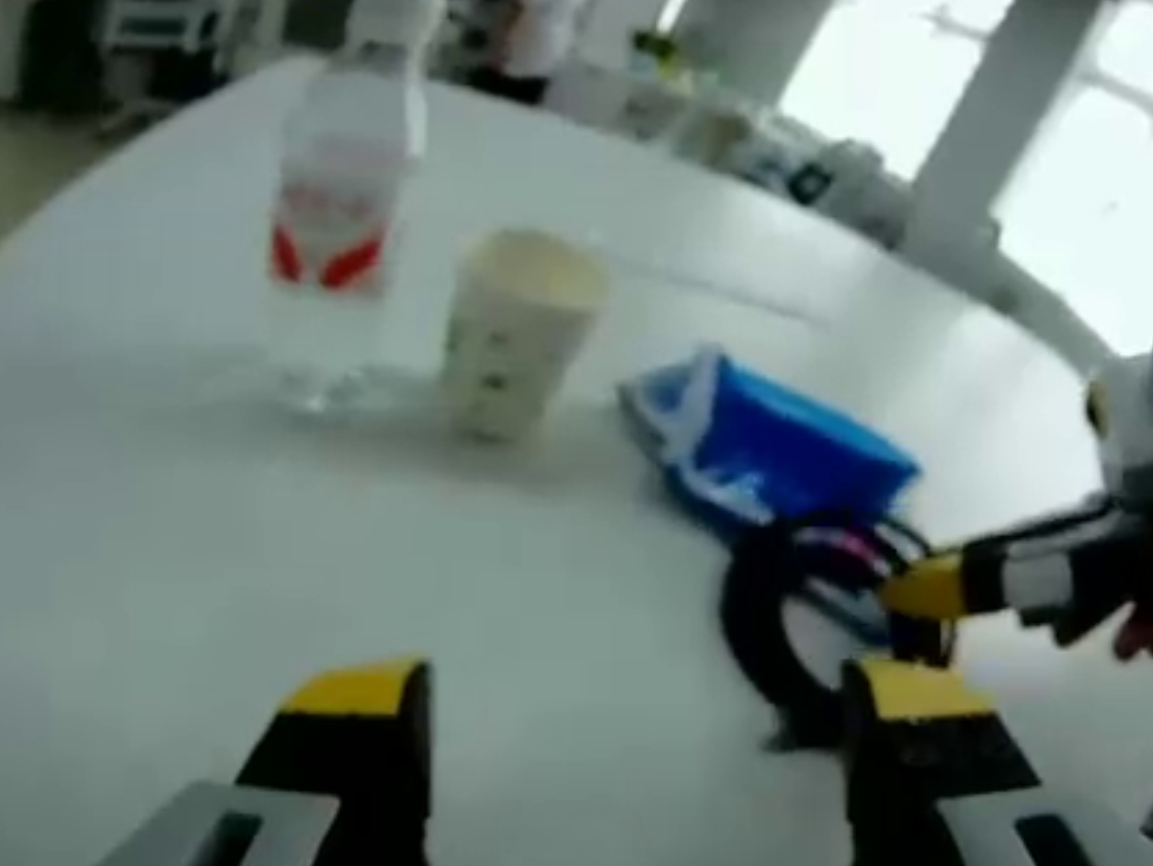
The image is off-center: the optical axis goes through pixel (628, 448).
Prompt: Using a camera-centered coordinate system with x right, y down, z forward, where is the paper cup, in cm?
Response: (-4.6, -3.8, 21.9)

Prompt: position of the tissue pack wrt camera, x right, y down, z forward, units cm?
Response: (6.5, 0.7, 28.8)

